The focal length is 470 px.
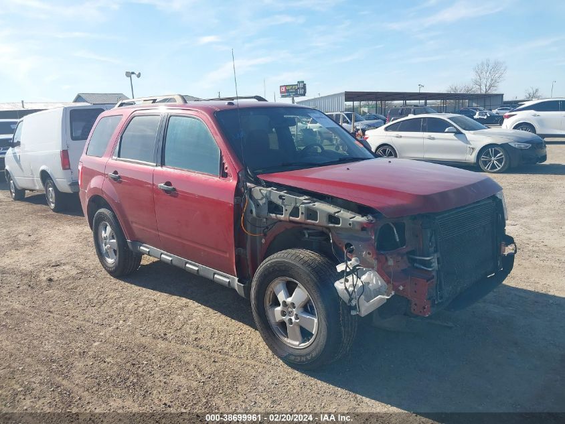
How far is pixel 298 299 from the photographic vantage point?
345 cm

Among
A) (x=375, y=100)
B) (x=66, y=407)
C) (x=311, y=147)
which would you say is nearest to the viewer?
(x=66, y=407)

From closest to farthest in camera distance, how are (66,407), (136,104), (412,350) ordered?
1. (66,407)
2. (412,350)
3. (136,104)

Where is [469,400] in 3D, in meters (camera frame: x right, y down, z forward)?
(1.24, 1.25, 3.13)

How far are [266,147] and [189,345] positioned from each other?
1.86 metres

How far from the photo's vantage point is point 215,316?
4.59 m

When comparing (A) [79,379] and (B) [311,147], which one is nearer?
(A) [79,379]

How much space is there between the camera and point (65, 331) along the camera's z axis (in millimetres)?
4385

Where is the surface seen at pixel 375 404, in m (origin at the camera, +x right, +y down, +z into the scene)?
(0.62, 1.28, 3.14)

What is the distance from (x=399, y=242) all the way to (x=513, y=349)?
144 centimetres

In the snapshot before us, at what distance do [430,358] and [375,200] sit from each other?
1437 mm

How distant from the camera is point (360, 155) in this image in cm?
481

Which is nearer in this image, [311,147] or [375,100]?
[311,147]

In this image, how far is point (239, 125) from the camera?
421 cm

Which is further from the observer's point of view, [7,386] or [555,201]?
[555,201]

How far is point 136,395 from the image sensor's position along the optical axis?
10.9 feet

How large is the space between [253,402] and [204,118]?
97.7 inches

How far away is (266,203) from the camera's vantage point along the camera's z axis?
3.59 m

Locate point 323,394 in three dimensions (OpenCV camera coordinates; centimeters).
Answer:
(29, 126, 326)

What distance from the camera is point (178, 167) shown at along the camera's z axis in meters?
4.49

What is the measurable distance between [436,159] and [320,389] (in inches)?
429

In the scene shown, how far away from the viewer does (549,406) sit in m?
3.04

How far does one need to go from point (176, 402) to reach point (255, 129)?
239cm
